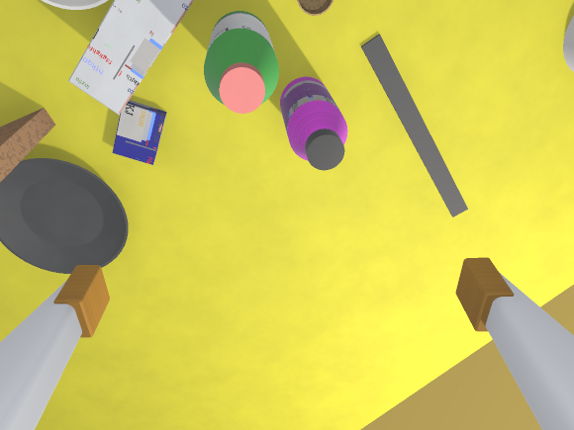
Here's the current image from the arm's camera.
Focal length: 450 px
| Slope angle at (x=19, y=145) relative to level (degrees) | 90 |
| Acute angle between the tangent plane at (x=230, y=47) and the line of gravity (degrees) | 25 |
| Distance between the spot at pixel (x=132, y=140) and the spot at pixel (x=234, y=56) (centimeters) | 19.5 |
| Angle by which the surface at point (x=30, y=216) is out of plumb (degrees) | 90 |
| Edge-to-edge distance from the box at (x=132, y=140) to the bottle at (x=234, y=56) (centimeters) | 7.2 |
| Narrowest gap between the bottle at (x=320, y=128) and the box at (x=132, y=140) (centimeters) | 11.5 |
